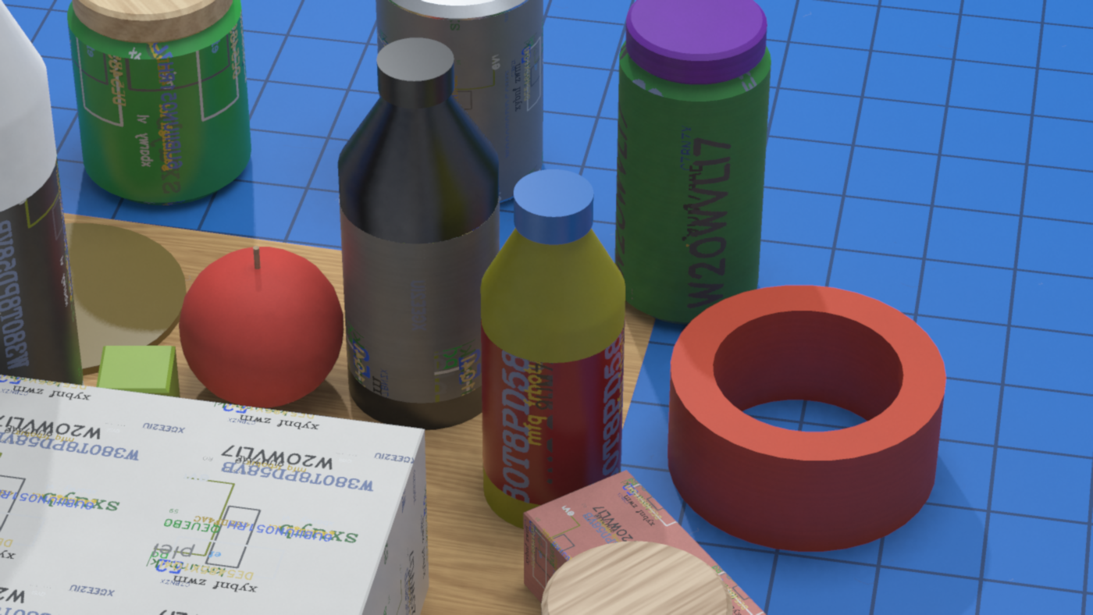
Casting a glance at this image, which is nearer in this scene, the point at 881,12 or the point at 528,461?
the point at 528,461

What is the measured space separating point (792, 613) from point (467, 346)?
0.574 ft

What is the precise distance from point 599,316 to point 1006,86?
1.251 ft

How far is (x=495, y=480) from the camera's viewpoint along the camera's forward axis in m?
1.218

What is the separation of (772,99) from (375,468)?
0.404 meters

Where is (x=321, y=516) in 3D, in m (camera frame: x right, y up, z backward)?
(-0.081, -0.075, -1.107)

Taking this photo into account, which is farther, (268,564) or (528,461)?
(528,461)

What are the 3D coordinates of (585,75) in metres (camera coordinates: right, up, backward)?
(0.019, 0.111, -1.474)

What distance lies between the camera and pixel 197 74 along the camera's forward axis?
4.418 feet

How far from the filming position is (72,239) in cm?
136.4

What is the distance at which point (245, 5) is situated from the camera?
1520mm

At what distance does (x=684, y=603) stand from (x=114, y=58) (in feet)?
1.494

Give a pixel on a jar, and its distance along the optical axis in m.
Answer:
[691,154], 1.261 m

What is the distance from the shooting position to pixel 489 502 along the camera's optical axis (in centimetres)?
123.2

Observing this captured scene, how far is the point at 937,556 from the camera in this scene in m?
1.212

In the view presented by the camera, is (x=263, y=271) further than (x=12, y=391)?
Yes

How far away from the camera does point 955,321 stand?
1.327 metres

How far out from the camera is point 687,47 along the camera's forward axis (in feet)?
4.065
